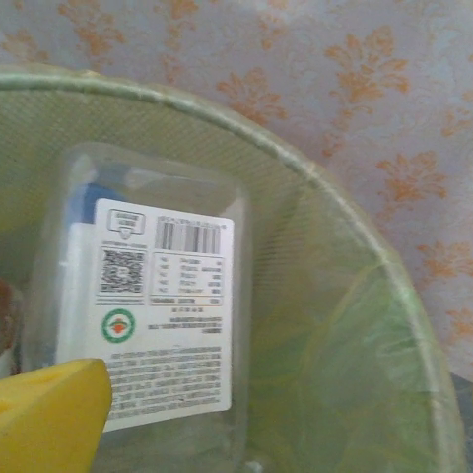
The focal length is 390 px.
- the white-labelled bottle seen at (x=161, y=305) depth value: 15.9 centimetres
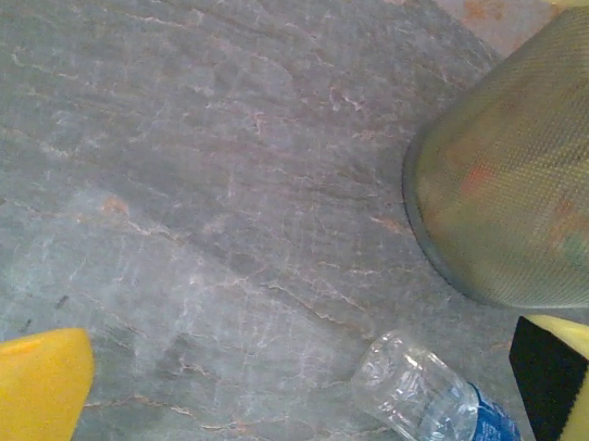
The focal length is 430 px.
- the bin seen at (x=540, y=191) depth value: 29.1 centimetres
